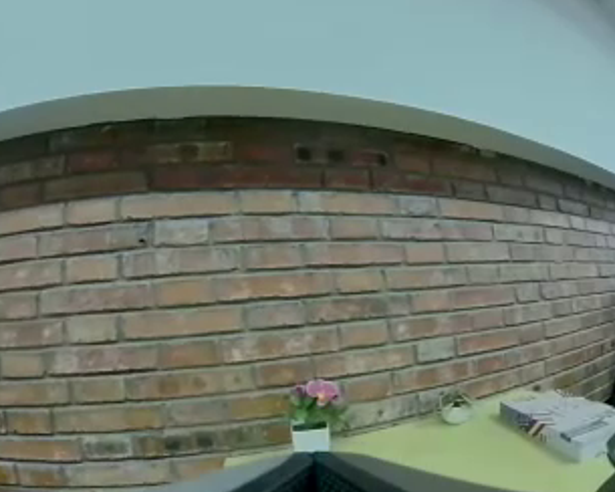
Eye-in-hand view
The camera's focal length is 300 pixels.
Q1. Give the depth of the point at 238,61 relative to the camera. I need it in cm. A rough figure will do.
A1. Approximately 53 centimetres.

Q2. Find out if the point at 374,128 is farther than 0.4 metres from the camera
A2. Yes.

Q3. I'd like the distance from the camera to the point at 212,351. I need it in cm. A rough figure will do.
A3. Approximately 53 centimetres.

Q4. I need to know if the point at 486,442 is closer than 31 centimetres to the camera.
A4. No.

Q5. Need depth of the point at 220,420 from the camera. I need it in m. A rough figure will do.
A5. Approximately 0.50 metres.

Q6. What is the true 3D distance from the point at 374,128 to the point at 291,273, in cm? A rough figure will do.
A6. Approximately 42 centimetres.

